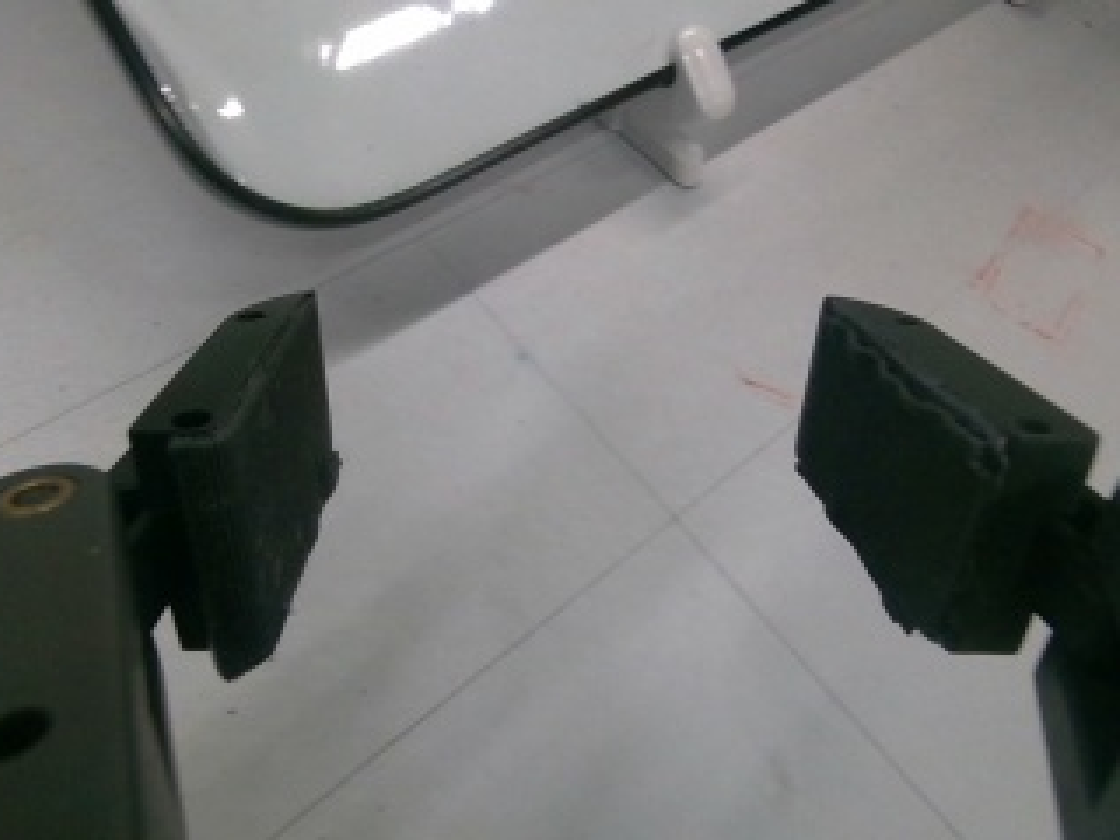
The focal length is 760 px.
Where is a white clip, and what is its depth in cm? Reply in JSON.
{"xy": [652, 120], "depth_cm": 19.9}
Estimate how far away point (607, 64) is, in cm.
17.4
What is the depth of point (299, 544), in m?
0.094
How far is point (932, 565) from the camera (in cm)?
8.4
